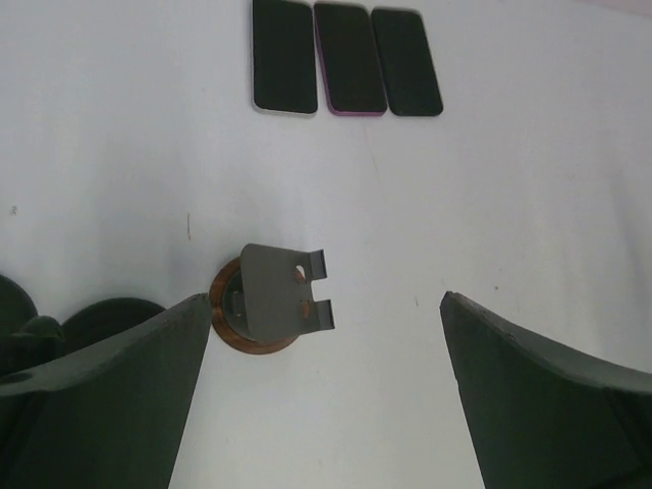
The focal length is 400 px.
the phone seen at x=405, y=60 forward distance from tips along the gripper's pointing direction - 40.4 cm
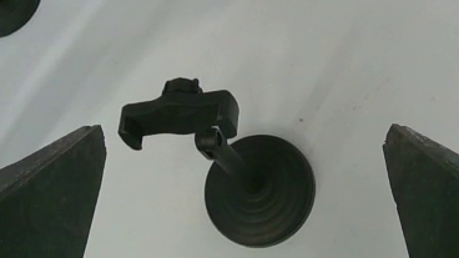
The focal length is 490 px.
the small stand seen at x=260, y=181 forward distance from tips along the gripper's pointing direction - 14.6 cm
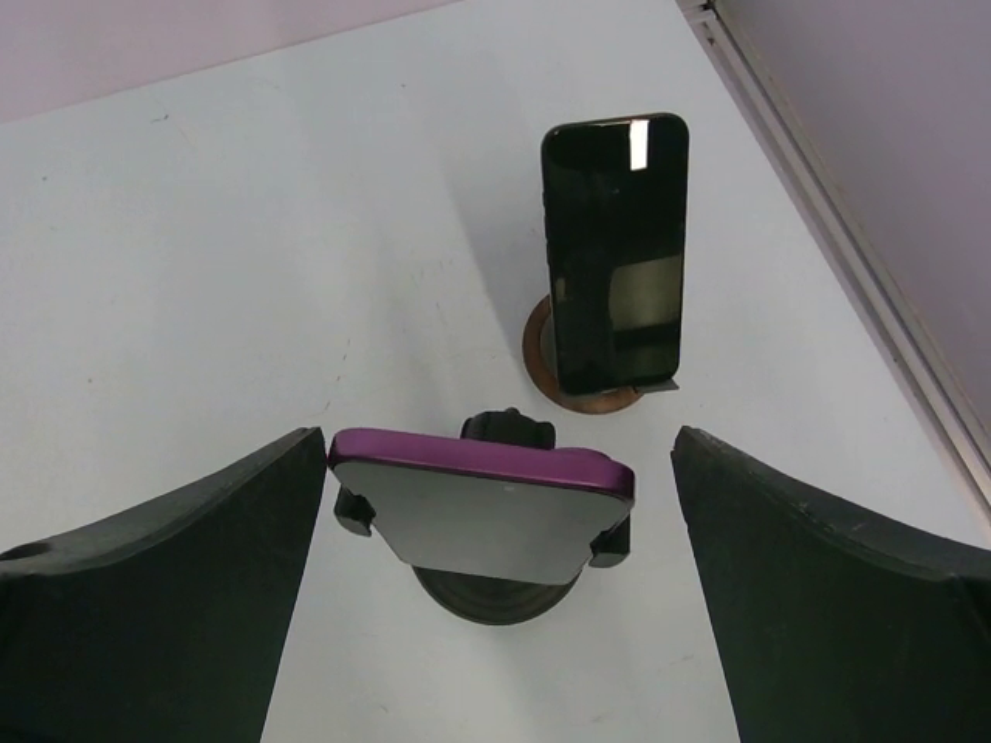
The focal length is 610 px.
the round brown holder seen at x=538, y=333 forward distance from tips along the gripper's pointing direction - 19.9 cm
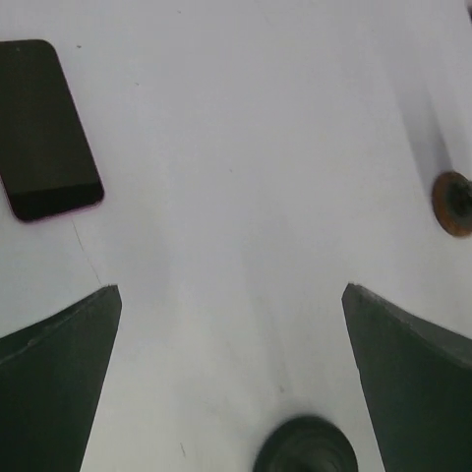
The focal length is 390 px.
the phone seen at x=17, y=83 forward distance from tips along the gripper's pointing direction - 20.9 cm
